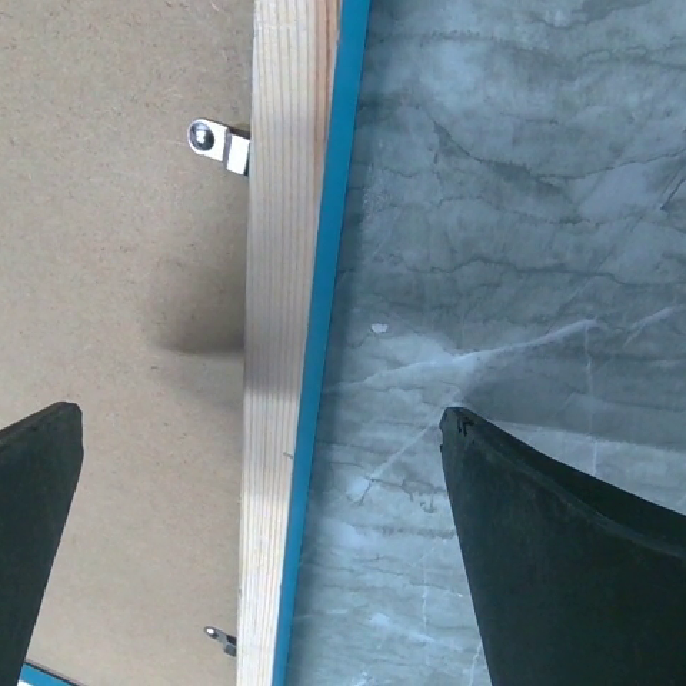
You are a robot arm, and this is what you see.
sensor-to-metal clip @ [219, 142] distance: 13.0 cm
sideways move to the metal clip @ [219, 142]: Left by 0.8 cm
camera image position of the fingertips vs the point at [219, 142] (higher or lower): Lower
